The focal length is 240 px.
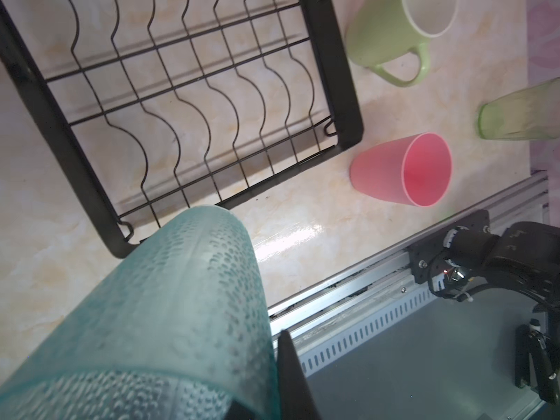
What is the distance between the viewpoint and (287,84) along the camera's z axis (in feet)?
0.990

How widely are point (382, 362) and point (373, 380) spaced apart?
1.34 inches

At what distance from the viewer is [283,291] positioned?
0.342 m

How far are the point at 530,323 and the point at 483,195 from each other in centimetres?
35.1

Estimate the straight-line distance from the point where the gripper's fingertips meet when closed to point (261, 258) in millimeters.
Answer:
230

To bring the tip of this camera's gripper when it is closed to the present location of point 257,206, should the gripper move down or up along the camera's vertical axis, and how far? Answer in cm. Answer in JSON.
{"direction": "up", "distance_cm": 5.5}

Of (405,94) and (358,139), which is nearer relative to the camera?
(358,139)

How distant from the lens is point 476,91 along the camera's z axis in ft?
1.442

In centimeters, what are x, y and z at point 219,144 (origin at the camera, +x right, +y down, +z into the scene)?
(-7.3, -7.4, 27.9)

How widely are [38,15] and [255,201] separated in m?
0.266

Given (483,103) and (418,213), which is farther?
(483,103)

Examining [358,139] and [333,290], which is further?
[333,290]

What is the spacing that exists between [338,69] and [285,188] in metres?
0.147

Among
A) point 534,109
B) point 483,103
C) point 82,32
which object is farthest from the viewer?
point 483,103

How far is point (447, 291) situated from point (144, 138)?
1.733 ft

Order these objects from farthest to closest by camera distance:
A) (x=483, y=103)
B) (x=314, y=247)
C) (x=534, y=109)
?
(x=483, y=103), (x=534, y=109), (x=314, y=247)

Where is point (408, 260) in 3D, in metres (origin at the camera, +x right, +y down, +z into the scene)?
(0.226, 0.084, 0.425)

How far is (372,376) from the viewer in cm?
42.1

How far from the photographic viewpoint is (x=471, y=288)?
1.472 feet

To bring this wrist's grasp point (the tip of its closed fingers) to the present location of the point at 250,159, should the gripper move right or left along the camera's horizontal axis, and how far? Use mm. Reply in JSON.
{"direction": "left", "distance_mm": 33}

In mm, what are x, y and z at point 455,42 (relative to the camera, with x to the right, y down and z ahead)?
(294, -263, 407)

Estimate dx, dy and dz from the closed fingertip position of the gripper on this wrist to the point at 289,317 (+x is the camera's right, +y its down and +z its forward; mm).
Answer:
(17, 99, 256)

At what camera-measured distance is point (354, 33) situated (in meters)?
0.302

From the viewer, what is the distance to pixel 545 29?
49.4 cm

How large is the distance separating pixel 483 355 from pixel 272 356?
69.0 cm

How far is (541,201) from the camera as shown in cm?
55.2

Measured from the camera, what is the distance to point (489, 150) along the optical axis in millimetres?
472
